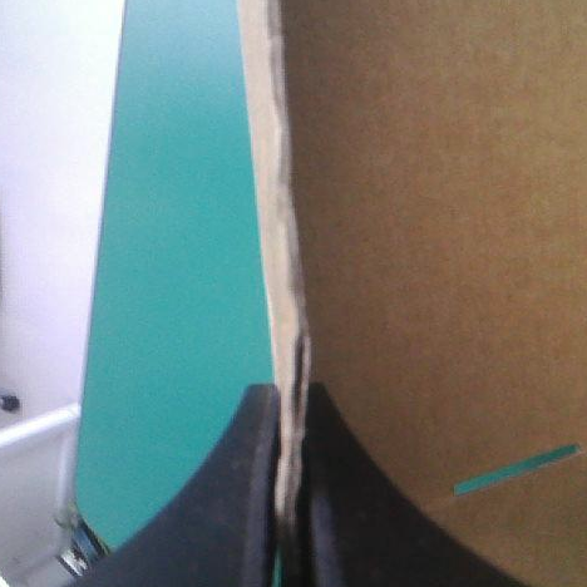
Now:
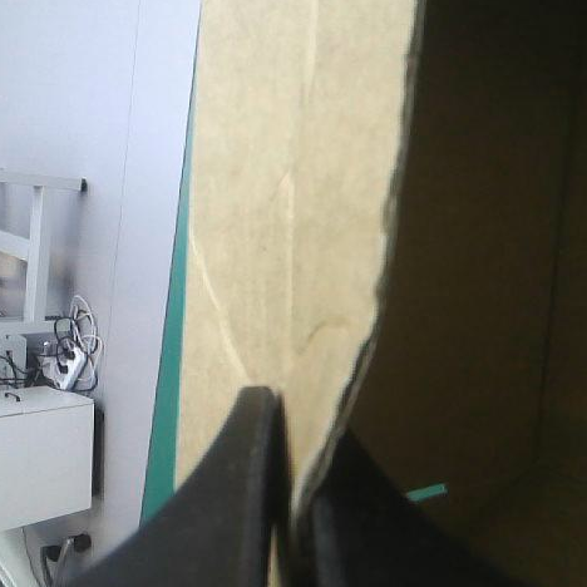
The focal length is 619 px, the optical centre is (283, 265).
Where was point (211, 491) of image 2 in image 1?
on the gripper
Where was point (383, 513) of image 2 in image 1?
on the gripper
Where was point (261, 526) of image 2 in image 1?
on the gripper
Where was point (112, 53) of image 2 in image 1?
out of view
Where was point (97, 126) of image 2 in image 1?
out of view
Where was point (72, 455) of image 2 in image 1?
out of view
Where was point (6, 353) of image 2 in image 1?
out of view
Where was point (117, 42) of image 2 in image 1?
out of view
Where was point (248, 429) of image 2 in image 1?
on the gripper
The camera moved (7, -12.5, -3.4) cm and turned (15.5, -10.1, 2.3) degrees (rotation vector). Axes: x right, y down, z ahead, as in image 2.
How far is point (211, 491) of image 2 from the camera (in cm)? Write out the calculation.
Match in image 1: it moves with the camera, so can't triangulate
Depth by eye ≈ 8.0 cm
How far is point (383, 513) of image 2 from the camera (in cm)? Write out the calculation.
Match in image 1: it moves with the camera, so can't triangulate
Depth by eye ≈ 7.4 cm
